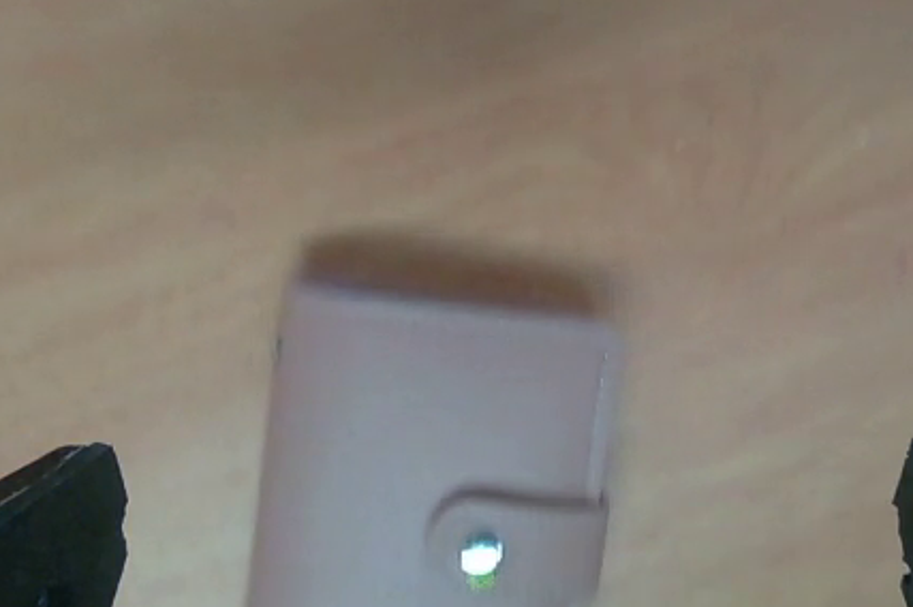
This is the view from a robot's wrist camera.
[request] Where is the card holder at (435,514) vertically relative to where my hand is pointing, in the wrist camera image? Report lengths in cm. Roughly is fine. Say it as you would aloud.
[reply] Nine centimetres down.
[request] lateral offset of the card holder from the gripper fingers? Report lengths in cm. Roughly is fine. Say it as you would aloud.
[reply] Two centimetres left.
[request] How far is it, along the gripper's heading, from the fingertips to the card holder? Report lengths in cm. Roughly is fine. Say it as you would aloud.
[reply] Eight centimetres.
